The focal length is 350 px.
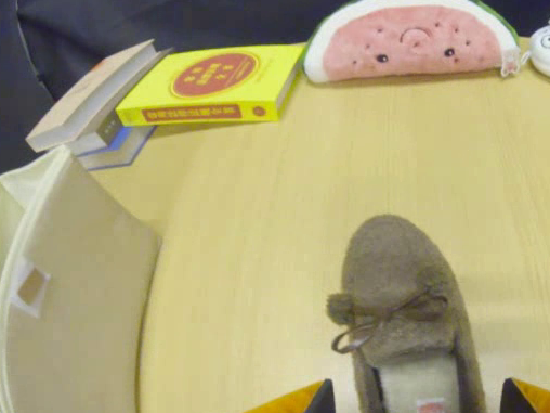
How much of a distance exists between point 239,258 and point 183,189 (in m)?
0.157

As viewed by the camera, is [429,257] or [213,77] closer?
[429,257]

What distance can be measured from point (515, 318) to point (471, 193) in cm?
14.7

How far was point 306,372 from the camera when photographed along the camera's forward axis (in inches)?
9.63

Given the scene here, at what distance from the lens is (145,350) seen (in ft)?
1.029

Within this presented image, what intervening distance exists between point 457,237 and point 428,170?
96 mm

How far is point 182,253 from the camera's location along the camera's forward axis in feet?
1.228

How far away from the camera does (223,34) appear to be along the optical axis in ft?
2.430

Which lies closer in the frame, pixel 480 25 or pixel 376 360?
pixel 376 360

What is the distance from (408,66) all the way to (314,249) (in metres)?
0.311

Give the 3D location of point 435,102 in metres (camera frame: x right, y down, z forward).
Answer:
(0.194, -0.159, 0.398)

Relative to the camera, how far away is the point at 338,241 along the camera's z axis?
0.314 meters

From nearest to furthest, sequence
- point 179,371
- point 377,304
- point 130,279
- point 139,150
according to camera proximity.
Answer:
point 377,304 < point 179,371 < point 130,279 < point 139,150

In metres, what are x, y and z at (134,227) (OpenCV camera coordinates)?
(-0.152, 0.019, 0.343)

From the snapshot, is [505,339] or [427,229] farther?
[427,229]

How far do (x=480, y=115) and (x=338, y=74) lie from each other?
209 mm

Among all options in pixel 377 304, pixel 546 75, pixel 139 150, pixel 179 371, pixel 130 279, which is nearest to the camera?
pixel 377 304

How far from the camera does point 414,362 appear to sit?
0.533 feet

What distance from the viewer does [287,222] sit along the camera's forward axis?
13.74 inches

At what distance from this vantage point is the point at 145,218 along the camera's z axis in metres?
0.435

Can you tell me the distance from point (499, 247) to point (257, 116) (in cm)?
35.8

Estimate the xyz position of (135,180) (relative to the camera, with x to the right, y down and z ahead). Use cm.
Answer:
(-21.8, -4.7, 49.6)

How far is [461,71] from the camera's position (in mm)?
408
